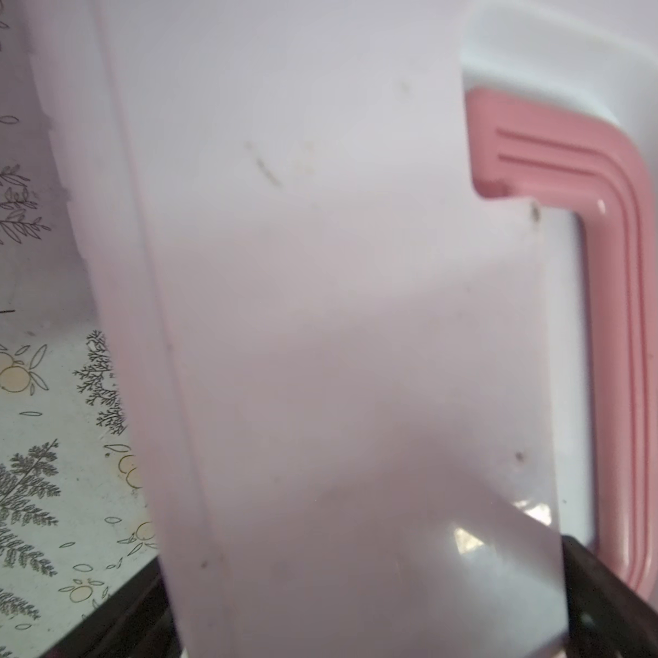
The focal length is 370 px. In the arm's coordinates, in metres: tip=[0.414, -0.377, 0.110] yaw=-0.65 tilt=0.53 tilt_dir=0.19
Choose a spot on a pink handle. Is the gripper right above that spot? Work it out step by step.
Pink handle: at (547, 154)
Going straight down, the gripper lands at: (302, 432)
Gap right in the picture ≈ 0.024 m
Gap up in the picture ≈ 0.086 m
Picture right, in the arm's axes = (cos(yaw), sin(yaw)) = (cos(-0.65), sin(-0.65)) = (0.796, -0.605)
Picture up, in the arm's axes = (-sin(yaw), cos(yaw)) = (0.605, 0.796)
Move = gap right × picture right + gap up × picture up = 0.024 × (0.796, -0.605) + 0.086 × (0.605, 0.796) = (0.071, 0.054) m
Target = tip + move = (0.414, -0.377) + (0.071, 0.054) = (0.485, -0.323) m
Distance to move = √(0.071² + 0.054²) = 0.089 m
Lined up (within 0.02 m)? 0.089 ≥ 0.02, so no
